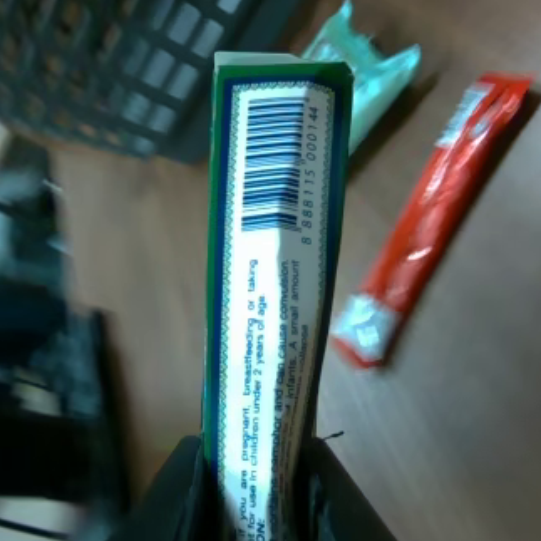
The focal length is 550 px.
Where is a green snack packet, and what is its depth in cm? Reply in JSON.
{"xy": [282, 94], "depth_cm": 8.2}
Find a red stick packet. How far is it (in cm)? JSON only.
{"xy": [382, 303], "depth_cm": 26.3}
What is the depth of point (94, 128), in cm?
40.9
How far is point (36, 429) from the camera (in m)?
0.387
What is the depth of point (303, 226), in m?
0.082
